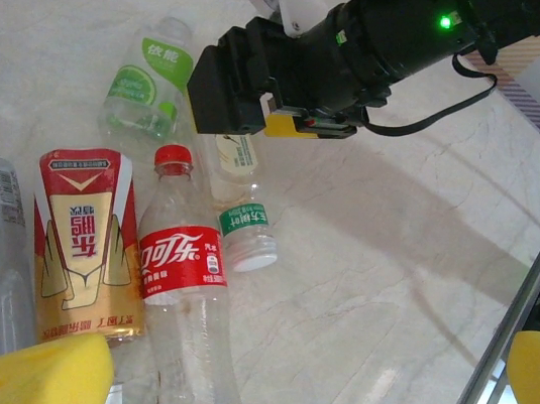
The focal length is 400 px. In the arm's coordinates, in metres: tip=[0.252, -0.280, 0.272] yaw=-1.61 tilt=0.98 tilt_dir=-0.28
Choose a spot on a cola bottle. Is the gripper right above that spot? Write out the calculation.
Cola bottle: at (186, 294)
Spot straight below the gripper: (200, 393)
Offset right in the picture ≈ -0.021 m
Offset up in the picture ≈ 0.060 m
Picture right, in the arm's axes = (cos(yaw), sin(yaw)) = (cos(-1.61), sin(-1.61)) = (-0.039, -0.999)
Picture up, in the arm's axes = (-sin(yaw), cos(yaw)) = (0.999, -0.039)
Move = offset right * picture right + offset up * picture up = -0.021 * (-0.039, -0.999) + 0.060 * (0.999, -0.039) = (0.061, 0.019) m
Goal = tip + move = (0.252, -0.280) + (0.061, 0.019) = (0.313, -0.261) m
Distance to move = sqrt(0.061^2 + 0.019^2) = 0.064 m
Lined up (within 0.02 m)? 0.064 >= 0.02, so no
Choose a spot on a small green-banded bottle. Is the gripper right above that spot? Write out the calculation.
Small green-banded bottle: at (243, 229)
Spot straight below the gripper: (200, 393)
Offset right in the picture ≈ 0.016 m
Offset up in the picture ≈ 0.120 m
Picture right, in the arm's axes = (cos(yaw), sin(yaw)) = (cos(-1.61), sin(-1.61)) = (-0.039, -0.999)
Picture up, in the arm's axes = (-sin(yaw), cos(yaw)) = (0.999, -0.039)
Move = offset right * picture right + offset up * picture up = 0.016 * (-0.039, -0.999) + 0.120 * (0.999, -0.039) = (0.119, -0.021) m
Goal = tip + move = (0.252, -0.280) + (0.119, -0.021) = (0.371, -0.301) m
Distance to move = sqrt(0.119^2 + (-0.021)^2) = 0.121 m
Lined up (within 0.02 m)? 0.121 >= 0.02, so no
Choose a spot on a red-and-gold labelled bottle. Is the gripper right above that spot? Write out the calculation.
Red-and-gold labelled bottle: at (80, 239)
Spot straight below the gripper: (200, 393)
Offset right in the picture ≈ -0.094 m
Offset up in the picture ≈ 0.088 m
Picture right, in the arm's axes = (cos(yaw), sin(yaw)) = (cos(-1.61), sin(-1.61)) = (-0.039, -0.999)
Picture up, in the arm's axes = (-sin(yaw), cos(yaw)) = (0.999, -0.039)
Move = offset right * picture right + offset up * picture up = -0.094 * (-0.039, -0.999) + 0.088 * (0.999, -0.039) = (0.092, 0.090) m
Goal = tip + move = (0.252, -0.280) + (0.092, 0.090) = (0.344, -0.190) m
Distance to move = sqrt(0.092^2 + 0.090^2) = 0.129 m
Lined up (within 0.02 m)? 0.129 >= 0.02, so no
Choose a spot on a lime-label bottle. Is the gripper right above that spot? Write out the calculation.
Lime-label bottle: at (145, 83)
Spot straight below the gripper: (200, 393)
Offset right in the picture ≈ -0.078 m
Offset up in the picture ≈ 0.233 m
Picture right, in the arm's axes = (cos(yaw), sin(yaw)) = (cos(-1.61), sin(-1.61)) = (-0.039, -0.999)
Picture up, in the arm's axes = (-sin(yaw), cos(yaw)) = (0.999, -0.039)
Move = offset right * picture right + offset up * picture up = -0.078 * (-0.039, -0.999) + 0.233 * (0.999, -0.039) = (0.236, 0.069) m
Goal = tip + move = (0.252, -0.280) + (0.236, 0.069) = (0.488, -0.211) m
Distance to move = sqrt(0.236^2 + 0.069^2) = 0.246 m
Lined up (within 0.02 m)? 0.246 >= 0.02, so no
